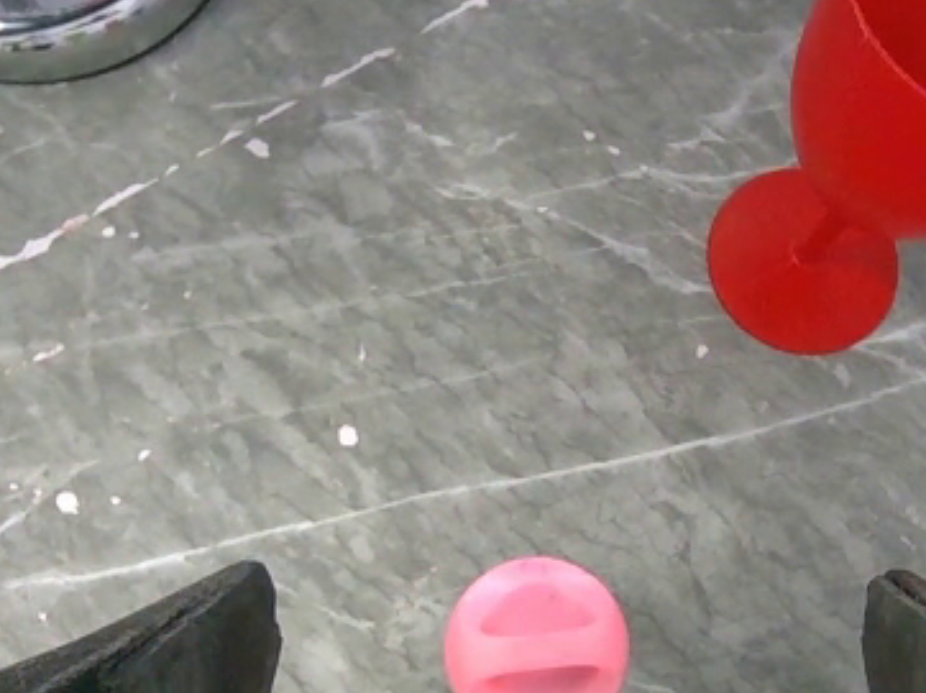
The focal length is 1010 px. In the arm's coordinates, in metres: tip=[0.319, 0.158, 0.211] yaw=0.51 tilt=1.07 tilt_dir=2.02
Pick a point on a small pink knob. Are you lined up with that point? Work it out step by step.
Small pink knob: at (533, 632)
Spot straight below the gripper: (552, 603)
Error right in the image ≈ -0.005 m
Error up in the image ≈ -0.006 m
Image right, in the arm's axes = (cos(yaw), sin(yaw)) = (cos(0.51), sin(0.51)) = (0.873, 0.488)
Image up, in the arm's axes = (-sin(yaw), cos(yaw)) = (-0.488, 0.873)
Move = error right × image right + error up × image up = -0.005 × (0.873, 0.488) + (-0.006) × (-0.488, 0.873) = (-0.001, -0.008) m
Target = tip + move = (0.319, 0.158) + (-0.001, -0.008) = (0.318, 0.150) m
Distance to move = √((-0.001)² + (-0.008)²) = 0.008 m
Lined up (within 0.02 m)? 0.008 < 0.02, so yes
